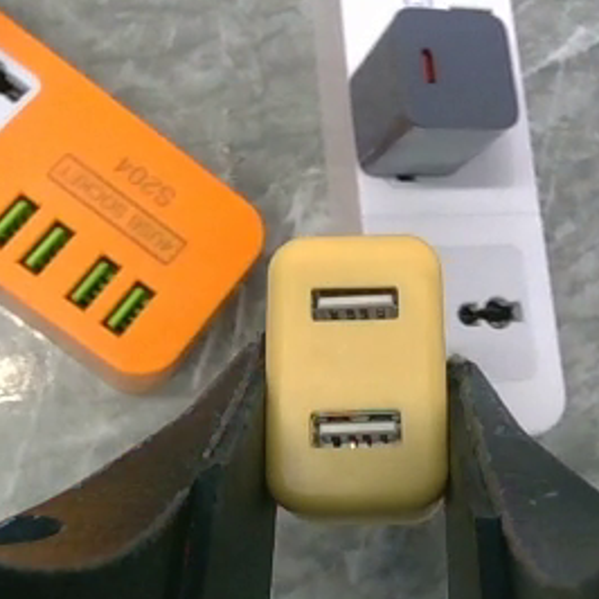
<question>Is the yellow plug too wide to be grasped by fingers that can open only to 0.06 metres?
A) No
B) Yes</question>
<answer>A</answer>
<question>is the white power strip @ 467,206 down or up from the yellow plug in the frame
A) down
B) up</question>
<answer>B</answer>
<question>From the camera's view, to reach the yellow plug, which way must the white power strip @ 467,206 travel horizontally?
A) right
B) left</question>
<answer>B</answer>
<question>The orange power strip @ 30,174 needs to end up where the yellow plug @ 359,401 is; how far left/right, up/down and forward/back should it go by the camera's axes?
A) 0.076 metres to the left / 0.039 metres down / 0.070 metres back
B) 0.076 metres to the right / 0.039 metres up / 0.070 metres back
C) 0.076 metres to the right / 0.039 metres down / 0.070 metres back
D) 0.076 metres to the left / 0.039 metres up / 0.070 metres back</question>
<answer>C</answer>
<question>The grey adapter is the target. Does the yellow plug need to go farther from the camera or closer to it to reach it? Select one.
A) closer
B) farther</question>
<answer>B</answer>
